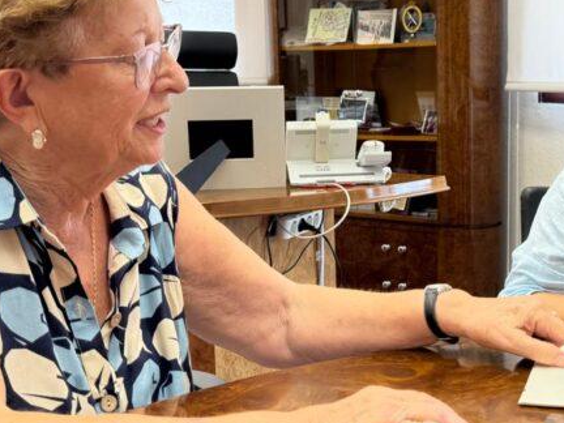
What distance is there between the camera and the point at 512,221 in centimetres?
419

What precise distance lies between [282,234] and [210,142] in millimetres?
320

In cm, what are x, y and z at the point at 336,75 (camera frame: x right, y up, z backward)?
(25, 62, -459)

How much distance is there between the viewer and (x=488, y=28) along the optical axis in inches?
157

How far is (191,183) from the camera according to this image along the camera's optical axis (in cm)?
260

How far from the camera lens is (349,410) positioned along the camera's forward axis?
3.01 ft

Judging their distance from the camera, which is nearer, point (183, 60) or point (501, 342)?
point (501, 342)

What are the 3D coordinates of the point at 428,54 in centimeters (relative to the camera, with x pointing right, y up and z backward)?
(62, 67, -420)

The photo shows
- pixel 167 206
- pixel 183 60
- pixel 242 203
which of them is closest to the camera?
pixel 167 206

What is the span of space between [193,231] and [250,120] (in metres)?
1.40

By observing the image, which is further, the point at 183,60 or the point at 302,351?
the point at 183,60

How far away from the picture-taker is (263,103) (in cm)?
274

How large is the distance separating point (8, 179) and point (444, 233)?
3132 mm

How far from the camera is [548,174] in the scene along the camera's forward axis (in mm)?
4016

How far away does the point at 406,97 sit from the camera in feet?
14.3

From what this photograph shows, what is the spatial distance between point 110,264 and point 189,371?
193mm

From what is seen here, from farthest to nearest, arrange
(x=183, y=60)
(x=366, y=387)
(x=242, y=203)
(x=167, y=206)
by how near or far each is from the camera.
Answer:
(x=183, y=60), (x=242, y=203), (x=167, y=206), (x=366, y=387)

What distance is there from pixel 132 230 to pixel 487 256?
9.95ft

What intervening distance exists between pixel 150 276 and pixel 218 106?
1476 millimetres

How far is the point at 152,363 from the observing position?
1.26 m

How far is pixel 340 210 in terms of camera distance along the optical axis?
370 cm

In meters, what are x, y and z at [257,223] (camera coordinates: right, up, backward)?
(-0.06, -0.03, -2.76)

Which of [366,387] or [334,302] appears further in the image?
[334,302]
